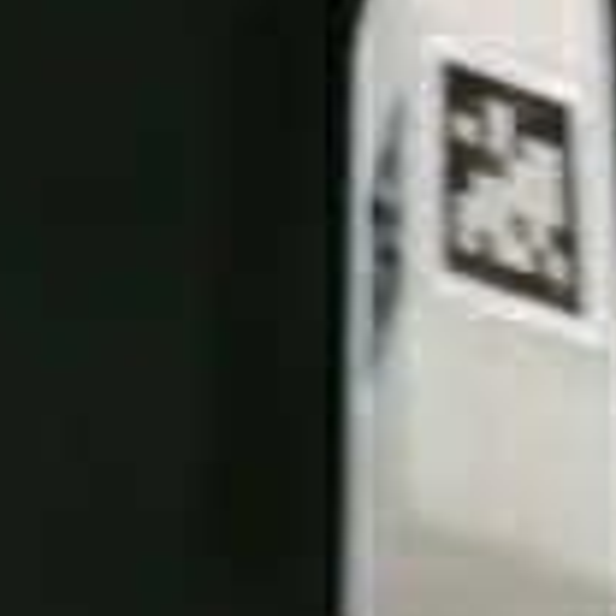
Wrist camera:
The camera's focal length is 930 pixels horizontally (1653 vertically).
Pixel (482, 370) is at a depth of 4.7 in.
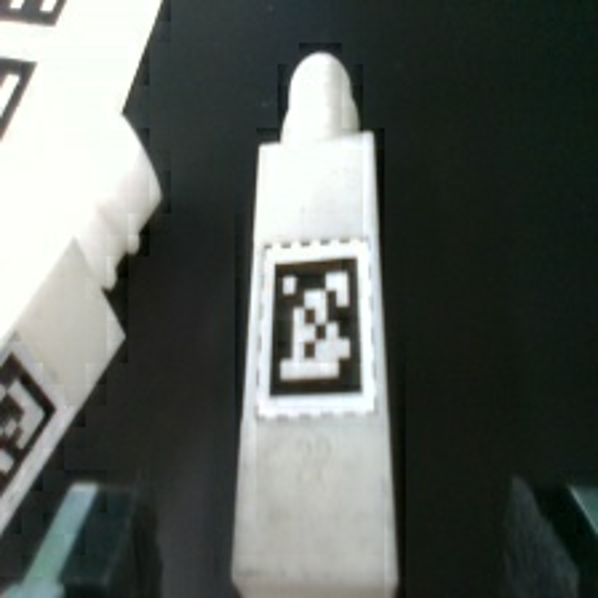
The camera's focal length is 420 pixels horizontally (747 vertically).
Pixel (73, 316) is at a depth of 4.7 in.
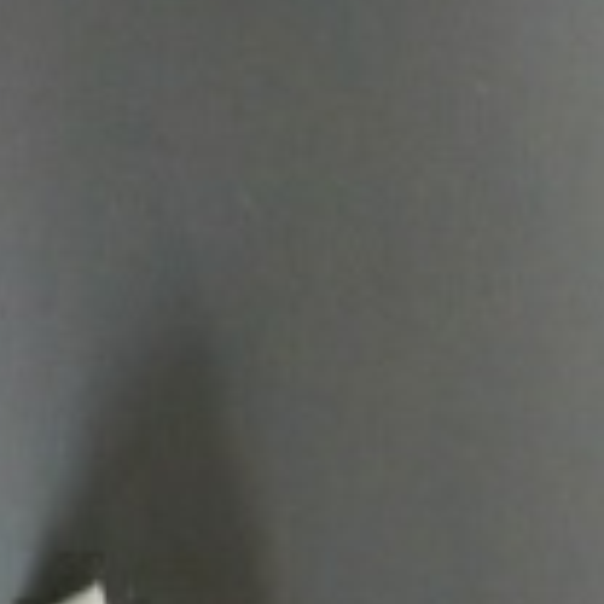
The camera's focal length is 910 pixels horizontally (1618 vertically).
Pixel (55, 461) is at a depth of 7.0 in.
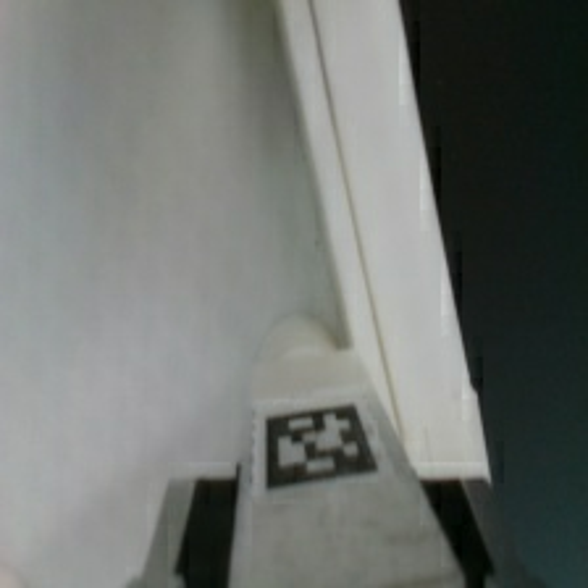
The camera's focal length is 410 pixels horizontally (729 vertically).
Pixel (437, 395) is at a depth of 4.7 in.
